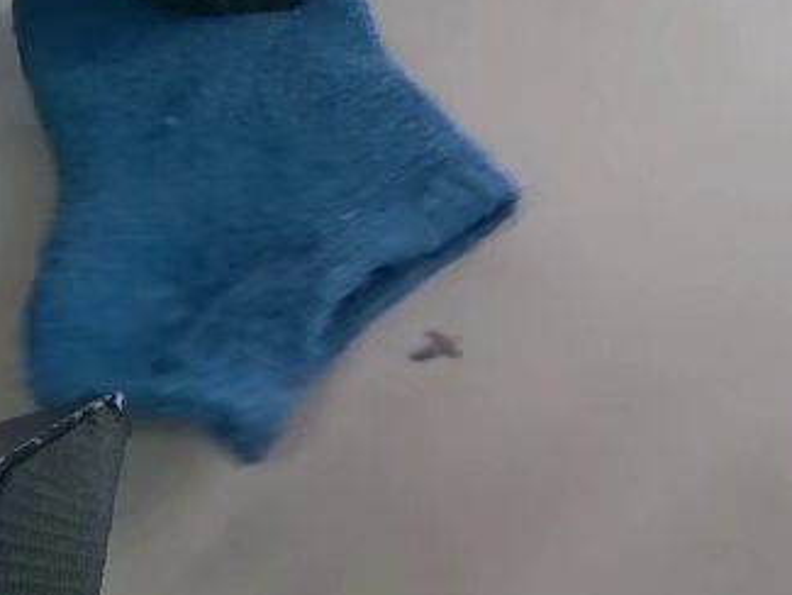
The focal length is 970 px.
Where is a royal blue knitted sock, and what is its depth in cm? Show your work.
Position in the image: (264, 184)
Endpoints: (60, 195), (510, 181)
Size in pixels = sqrt((510 - 60)^2 + (195 - 181)^2) = 450 px
Physical size ≈ 9.4 cm
Distance = focal length * physical size / size in pixels = 970 * 9.4 / 450 = 20.3 cm
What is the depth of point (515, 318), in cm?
17.6
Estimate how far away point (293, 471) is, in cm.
16.3
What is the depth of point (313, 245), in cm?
18.1
